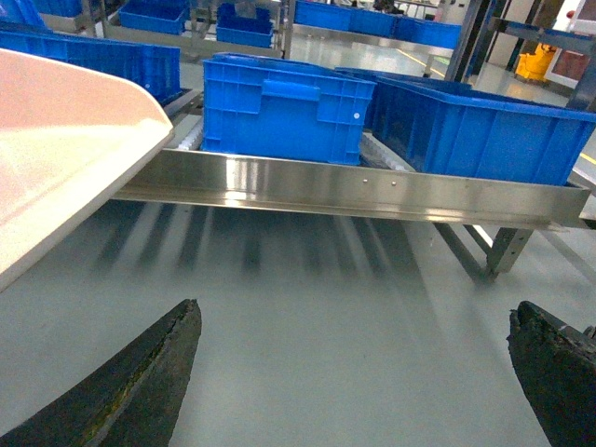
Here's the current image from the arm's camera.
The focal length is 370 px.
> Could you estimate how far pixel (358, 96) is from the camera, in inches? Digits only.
26.9
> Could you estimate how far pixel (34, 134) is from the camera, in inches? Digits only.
9.6
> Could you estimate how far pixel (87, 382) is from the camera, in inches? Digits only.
2.7
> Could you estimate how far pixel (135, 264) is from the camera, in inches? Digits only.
37.1
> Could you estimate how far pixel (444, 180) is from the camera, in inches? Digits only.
27.0
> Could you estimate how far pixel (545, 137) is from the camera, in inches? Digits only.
29.2
